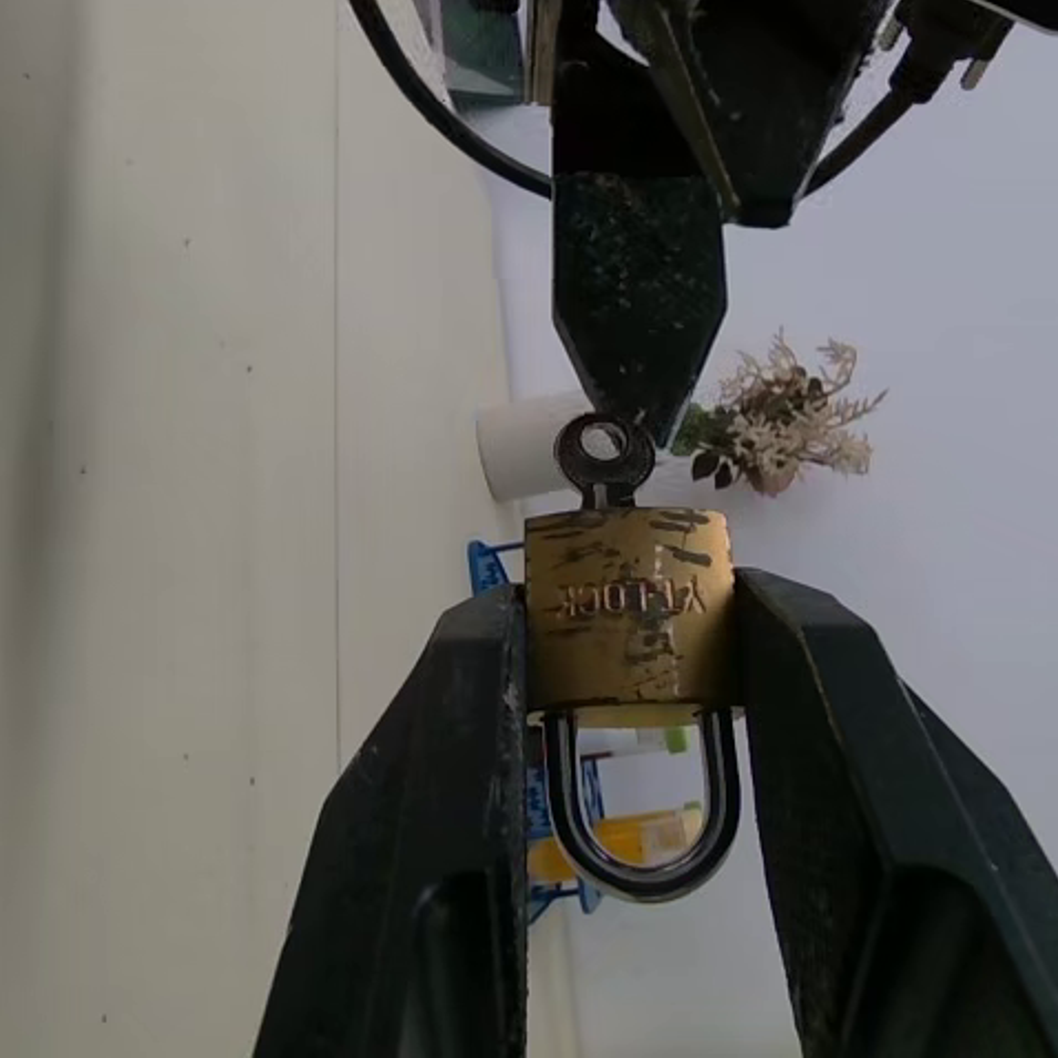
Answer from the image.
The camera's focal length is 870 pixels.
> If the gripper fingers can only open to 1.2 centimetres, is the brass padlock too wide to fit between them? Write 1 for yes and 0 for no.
1
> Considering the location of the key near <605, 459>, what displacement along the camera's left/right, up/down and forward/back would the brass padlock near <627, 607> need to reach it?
left by 0.1 centimetres, up by 1.7 centimetres, forward by 1.6 centimetres
